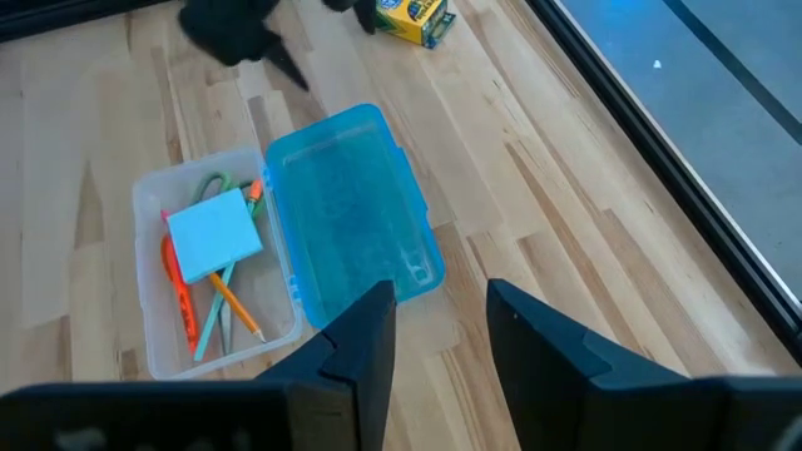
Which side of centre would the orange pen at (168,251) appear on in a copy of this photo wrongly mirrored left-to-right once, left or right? Right
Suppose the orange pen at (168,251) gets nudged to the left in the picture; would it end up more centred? No
